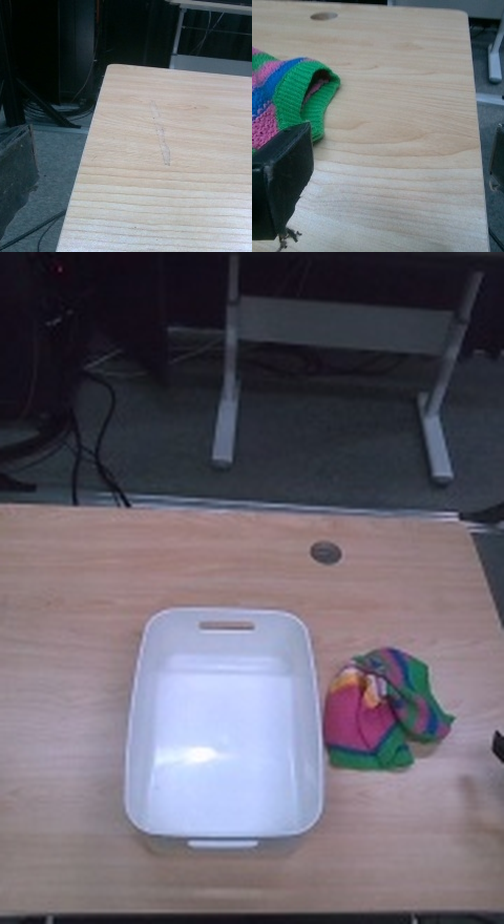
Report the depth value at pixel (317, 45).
317 millimetres.
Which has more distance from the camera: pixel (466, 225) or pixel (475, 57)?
Pixel (475, 57).
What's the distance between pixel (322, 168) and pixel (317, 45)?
214 millimetres.
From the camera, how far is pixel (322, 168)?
163 millimetres.
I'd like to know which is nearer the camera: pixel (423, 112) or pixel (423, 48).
Pixel (423, 112).
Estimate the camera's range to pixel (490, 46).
1545 millimetres.
